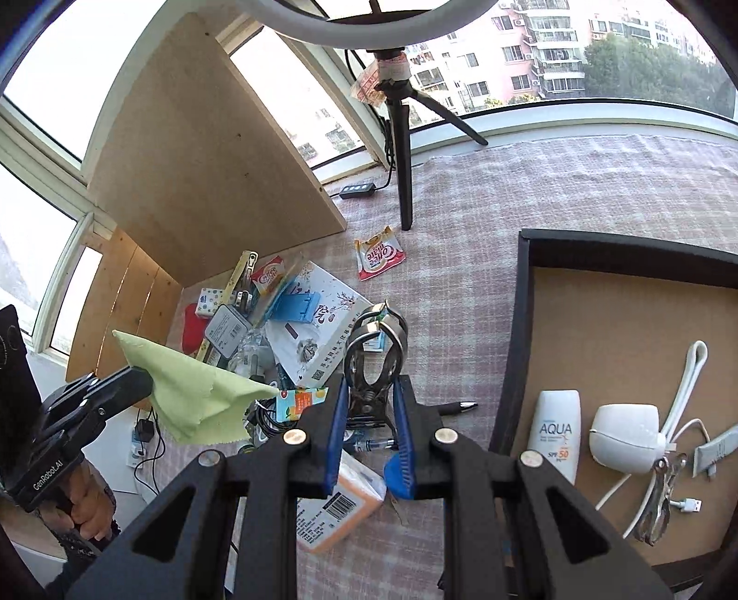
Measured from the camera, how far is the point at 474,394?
9.43 inches

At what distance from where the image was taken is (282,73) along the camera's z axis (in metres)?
0.318

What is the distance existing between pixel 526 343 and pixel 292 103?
464 mm

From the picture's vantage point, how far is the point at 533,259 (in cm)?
24.2

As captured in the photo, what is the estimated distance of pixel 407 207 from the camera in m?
0.339

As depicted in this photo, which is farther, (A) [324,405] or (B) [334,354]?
(B) [334,354]

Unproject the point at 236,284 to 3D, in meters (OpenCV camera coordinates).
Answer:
(-0.217, -0.027, 0.433)

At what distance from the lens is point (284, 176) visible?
0.352 metres

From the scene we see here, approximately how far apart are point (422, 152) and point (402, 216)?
0.494ft

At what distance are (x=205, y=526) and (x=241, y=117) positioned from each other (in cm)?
39.0

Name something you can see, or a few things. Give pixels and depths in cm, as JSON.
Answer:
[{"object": "silver metal clip", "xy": [369, 397], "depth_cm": 11.5}, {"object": "tray", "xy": [517, 335], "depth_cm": 20.0}, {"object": "AQUA tube", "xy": [557, 432], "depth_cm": 16.4}]

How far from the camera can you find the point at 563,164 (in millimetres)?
281

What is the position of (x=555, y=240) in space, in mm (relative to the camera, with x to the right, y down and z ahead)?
(165, -54, 211)

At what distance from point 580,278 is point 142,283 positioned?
0.893m

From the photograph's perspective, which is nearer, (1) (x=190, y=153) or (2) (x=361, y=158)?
(1) (x=190, y=153)

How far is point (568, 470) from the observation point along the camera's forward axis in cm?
14.0

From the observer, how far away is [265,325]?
0.369 meters

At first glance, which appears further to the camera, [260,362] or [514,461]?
[260,362]
